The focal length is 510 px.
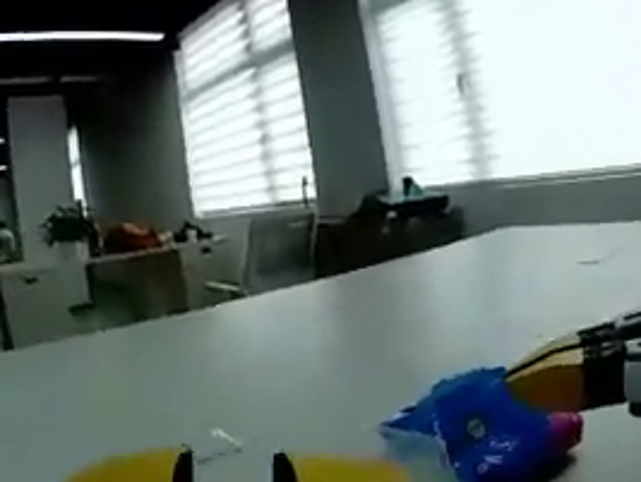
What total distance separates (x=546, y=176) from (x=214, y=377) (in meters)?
2.095

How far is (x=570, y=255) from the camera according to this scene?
108.4 cm

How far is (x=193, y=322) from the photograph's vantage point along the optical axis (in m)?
0.944

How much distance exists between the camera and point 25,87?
196.58 inches

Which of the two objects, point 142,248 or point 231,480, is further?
point 142,248

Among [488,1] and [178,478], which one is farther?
[488,1]

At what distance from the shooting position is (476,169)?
2.577 meters

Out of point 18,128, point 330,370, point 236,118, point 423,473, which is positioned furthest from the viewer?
point 18,128

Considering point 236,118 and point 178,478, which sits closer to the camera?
point 178,478

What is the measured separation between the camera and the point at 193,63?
463.3 centimetres

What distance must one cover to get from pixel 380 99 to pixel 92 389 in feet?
8.736

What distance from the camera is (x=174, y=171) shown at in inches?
201.00

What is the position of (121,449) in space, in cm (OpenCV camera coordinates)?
(-18.0, 19.9, 42.2)

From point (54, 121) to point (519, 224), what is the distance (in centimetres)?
519.4

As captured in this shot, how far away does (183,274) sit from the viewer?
333.5 cm

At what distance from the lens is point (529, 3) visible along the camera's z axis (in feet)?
6.977

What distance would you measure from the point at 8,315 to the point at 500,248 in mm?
2704

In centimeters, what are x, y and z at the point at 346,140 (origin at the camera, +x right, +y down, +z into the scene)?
(17.5, -63.8, 321.0)

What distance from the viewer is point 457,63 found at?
2533 mm

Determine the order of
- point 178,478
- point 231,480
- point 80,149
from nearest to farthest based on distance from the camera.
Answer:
point 178,478 < point 231,480 < point 80,149

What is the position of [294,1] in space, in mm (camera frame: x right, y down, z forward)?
(-152, -1714, 3364)

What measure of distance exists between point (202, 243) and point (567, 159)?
2352 millimetres

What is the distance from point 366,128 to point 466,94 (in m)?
0.738
